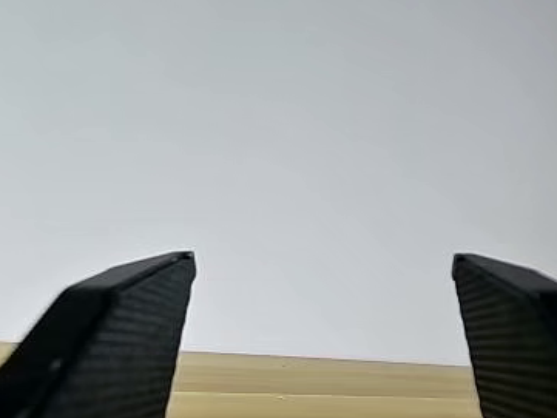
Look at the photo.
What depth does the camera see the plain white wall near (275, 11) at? Approximately 76.0 cm.
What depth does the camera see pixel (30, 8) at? Approximately 70.4 cm.
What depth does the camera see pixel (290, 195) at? Approximately 78.3 cm.
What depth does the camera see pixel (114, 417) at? Approximately 7.1 cm.
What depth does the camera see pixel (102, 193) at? Approximately 73.6 cm.
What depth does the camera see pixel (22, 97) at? Approximately 70.9 cm.
